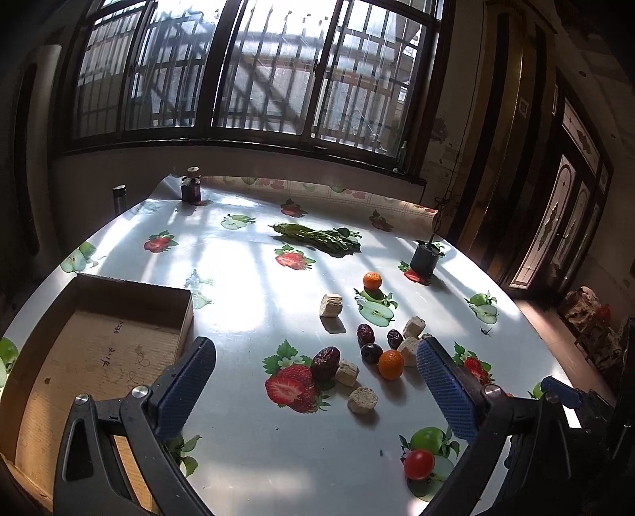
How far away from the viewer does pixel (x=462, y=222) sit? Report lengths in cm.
Approximately 130.2 centimetres.

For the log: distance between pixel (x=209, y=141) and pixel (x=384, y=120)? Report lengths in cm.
Best guess: 101.5 centimetres.

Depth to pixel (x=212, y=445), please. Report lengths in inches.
About 6.1 inches.

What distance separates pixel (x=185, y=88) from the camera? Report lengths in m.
Roughly 0.992 metres from the viewpoint.

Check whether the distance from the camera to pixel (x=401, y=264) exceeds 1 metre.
No.

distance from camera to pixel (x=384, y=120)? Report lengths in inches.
Roughly 48.7 inches from the viewpoint.

